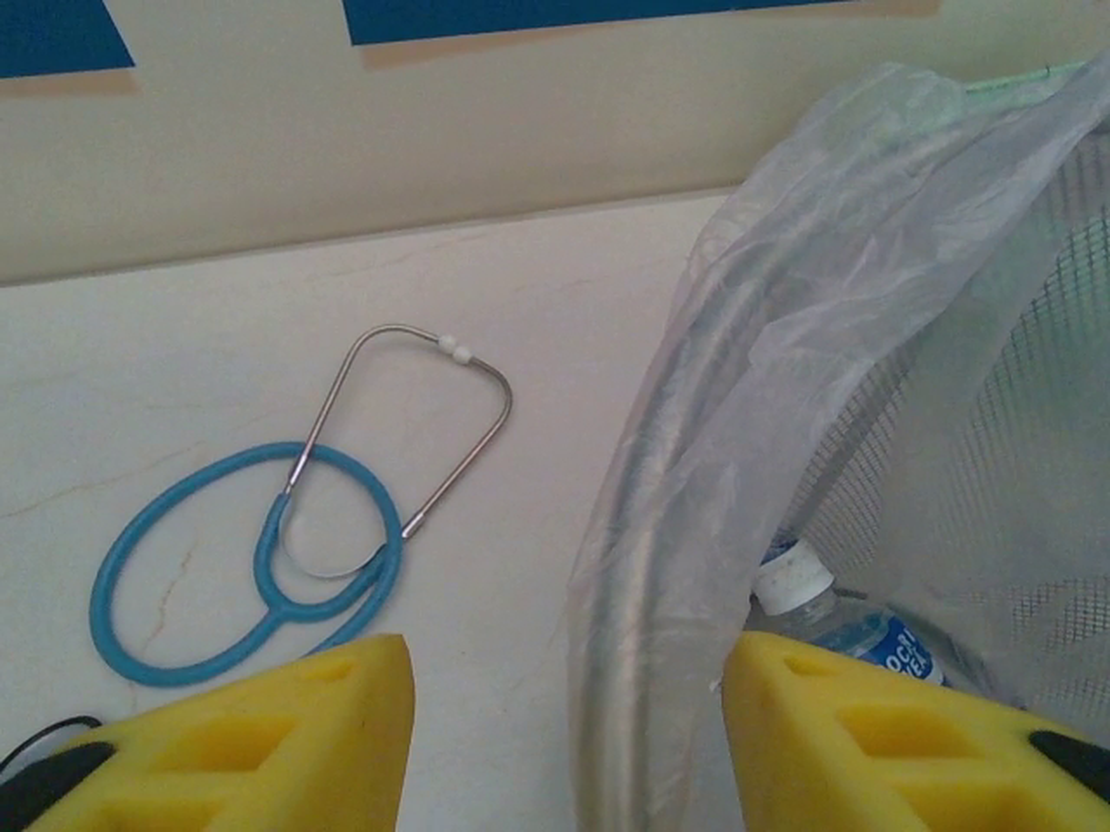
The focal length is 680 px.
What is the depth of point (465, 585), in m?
0.367
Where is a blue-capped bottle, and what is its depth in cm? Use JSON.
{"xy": [795, 593], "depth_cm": 27.4}
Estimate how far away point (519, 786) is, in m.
0.317
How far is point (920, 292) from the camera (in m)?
0.122
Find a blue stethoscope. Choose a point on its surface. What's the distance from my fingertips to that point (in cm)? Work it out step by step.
Where the fingertips would meet: at (567, 668), depth ≈ 9.4 cm
Blue stethoscope: at (375, 576), depth ≈ 36.3 cm
Forward = object depth - fingertip depth = 36.3 - 9.4 = 26.9 cm
Right of the fingertips ≈ -9.8 cm
Down from the fingertips ≈ 5.1 cm
Straight-line distance = √(forward² + right² + down²) = √(26.9² + (-9.8)² + 5.1²) = 29.1 cm
